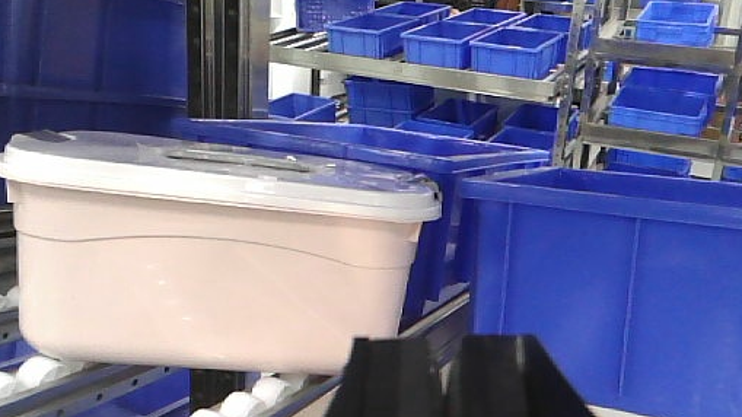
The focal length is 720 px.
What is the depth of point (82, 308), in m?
0.514
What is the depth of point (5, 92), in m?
0.804
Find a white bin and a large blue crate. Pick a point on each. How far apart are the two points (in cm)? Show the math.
White bin: at (212, 258), depth ~ 51.9 cm
Large blue crate: at (687, 299), depth ~ 55.0 cm
Difference across the image ~ 35.3 cm
Depth difference = 55.0 - 51.9 = 3.1 cm
Straight-line distance = sqrt(difference across the image**2 + depth difference**2) = sqrt(35.3**2 + 3.1**2) = 35.4 cm
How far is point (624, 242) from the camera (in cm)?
55.9
